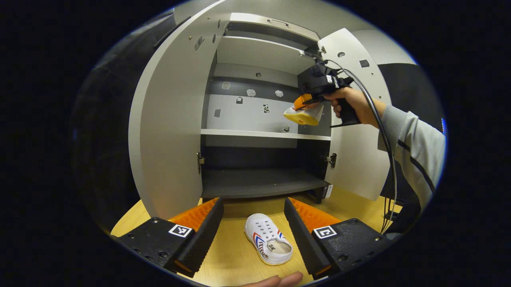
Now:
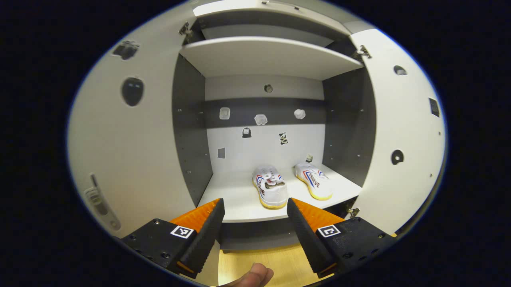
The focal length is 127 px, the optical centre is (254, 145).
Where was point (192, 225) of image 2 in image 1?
on the gripper
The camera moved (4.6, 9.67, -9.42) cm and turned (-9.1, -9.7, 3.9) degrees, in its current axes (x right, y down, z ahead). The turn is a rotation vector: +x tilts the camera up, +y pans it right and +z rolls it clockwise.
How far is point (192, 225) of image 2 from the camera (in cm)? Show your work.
In image 1: it moves with the camera, so can't triangulate
Depth by eye ~ 7.7 cm
